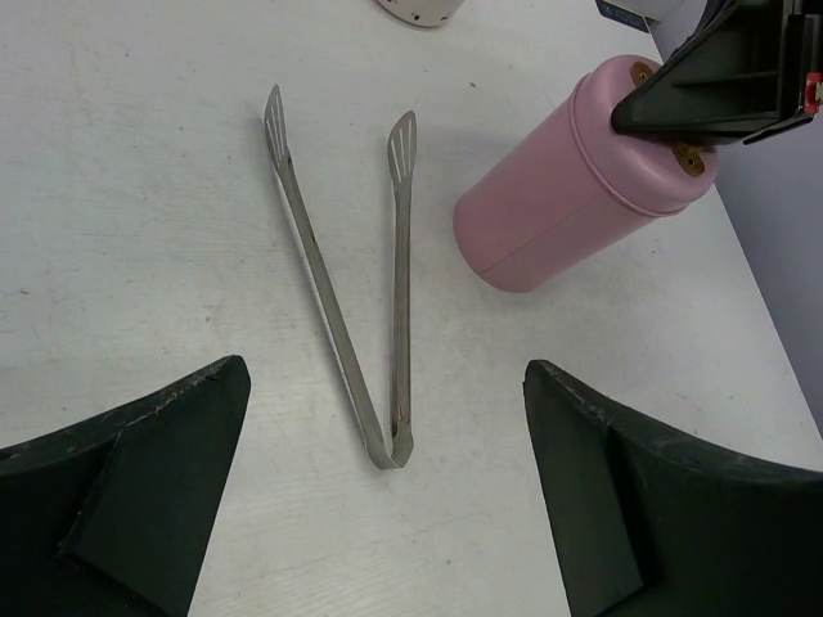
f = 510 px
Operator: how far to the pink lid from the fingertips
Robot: 22.6 centimetres
